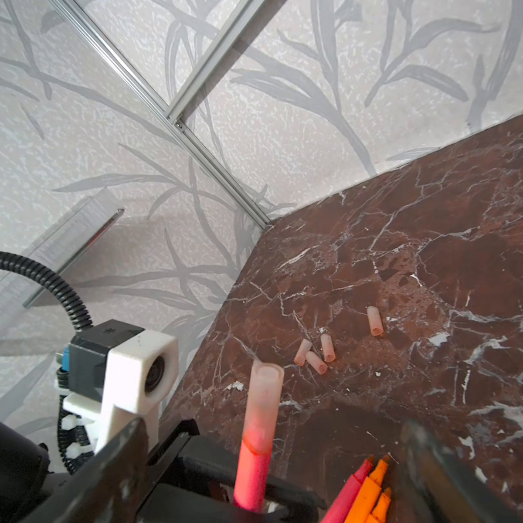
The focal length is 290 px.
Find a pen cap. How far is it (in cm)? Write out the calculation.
Pixel: (267, 373)
Endpoints: (255, 452), (268, 363)
Size in the image = sqrt((268 - 255)^2 + (452 - 363)^2) = 90 px
Real size: about 3.8 cm
Distance from the camera = focal length * real size / size in the image = 290 * 3.8 / 90 = 12.2 cm
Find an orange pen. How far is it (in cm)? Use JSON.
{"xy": [371, 487], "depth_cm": 27.4}
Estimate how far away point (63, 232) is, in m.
0.546
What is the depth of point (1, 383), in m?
0.547
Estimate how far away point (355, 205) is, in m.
0.628
